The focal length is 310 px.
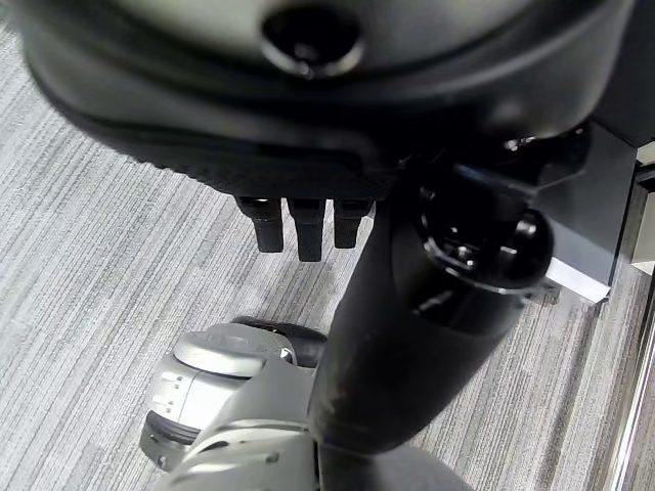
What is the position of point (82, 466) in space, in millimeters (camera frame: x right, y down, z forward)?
(-426, 343, 505)

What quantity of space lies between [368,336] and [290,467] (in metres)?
0.082

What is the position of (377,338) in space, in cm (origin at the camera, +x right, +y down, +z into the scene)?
(0.8, 2.0, 7.6)

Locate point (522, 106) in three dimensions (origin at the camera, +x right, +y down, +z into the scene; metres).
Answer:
(0.029, -0.024, 0.050)

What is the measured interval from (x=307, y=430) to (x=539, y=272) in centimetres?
12.7

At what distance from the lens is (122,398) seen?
53.0 cm

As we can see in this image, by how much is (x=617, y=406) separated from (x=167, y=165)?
0.989m

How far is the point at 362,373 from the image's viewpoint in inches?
3.34

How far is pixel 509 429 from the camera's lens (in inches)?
25.73

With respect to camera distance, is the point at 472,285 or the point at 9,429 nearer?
the point at 472,285

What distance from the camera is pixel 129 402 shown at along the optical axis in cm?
53.1

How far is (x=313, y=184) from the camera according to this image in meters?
0.078

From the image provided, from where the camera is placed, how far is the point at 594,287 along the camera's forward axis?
54.7cm

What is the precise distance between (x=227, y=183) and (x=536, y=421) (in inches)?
32.36

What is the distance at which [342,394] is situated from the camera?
0.308ft

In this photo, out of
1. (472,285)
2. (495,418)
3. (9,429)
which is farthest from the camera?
(495,418)

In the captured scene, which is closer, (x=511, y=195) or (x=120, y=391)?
(x=511, y=195)

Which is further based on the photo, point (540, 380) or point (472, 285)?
point (540, 380)

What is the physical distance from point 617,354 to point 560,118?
0.934 metres

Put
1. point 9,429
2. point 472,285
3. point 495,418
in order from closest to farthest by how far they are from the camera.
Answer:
1. point 472,285
2. point 9,429
3. point 495,418

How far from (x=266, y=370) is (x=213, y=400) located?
0.046 meters

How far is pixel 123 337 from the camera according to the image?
544mm

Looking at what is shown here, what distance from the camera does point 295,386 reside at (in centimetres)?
20.8
